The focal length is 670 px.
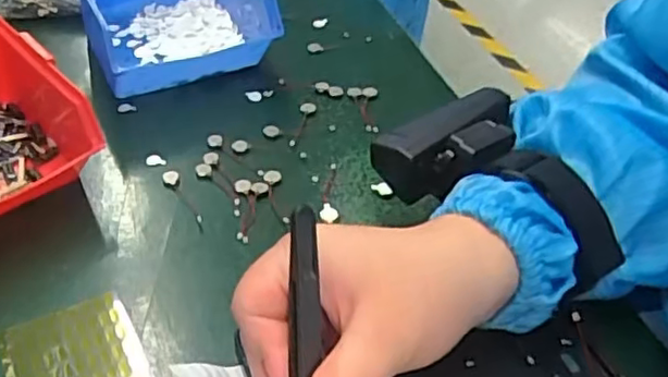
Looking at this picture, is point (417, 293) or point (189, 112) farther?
point (189, 112)

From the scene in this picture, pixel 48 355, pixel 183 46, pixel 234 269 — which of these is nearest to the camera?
pixel 48 355

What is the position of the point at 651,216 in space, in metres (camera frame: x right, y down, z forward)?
(0.134, 0.011, 0.328)

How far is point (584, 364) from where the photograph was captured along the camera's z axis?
33.8cm

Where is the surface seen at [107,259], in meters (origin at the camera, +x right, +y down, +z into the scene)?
(-0.123, 0.039, 0.351)

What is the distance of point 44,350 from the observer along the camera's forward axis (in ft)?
1.003

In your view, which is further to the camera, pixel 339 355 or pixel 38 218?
pixel 38 218

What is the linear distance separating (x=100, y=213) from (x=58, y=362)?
10.0 cm

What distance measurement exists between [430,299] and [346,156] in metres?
0.167

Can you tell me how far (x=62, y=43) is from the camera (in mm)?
511

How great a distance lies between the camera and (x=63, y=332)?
0.314m

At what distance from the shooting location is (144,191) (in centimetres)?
38.8

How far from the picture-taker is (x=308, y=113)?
453mm

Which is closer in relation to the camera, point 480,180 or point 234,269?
point 480,180

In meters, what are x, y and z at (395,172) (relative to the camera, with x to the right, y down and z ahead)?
(0.028, -0.008, 0.347)

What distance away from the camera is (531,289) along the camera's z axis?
30.0 centimetres

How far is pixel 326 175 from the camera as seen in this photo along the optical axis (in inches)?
16.13

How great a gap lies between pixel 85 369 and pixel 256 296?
0.097 metres

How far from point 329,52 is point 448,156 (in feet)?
0.662

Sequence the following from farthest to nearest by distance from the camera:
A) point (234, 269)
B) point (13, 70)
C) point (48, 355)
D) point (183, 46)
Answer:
point (183, 46) > point (13, 70) > point (234, 269) > point (48, 355)

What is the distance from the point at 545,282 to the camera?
30.3cm

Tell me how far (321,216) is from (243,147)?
0.075 metres

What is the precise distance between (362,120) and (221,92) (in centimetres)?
10.0
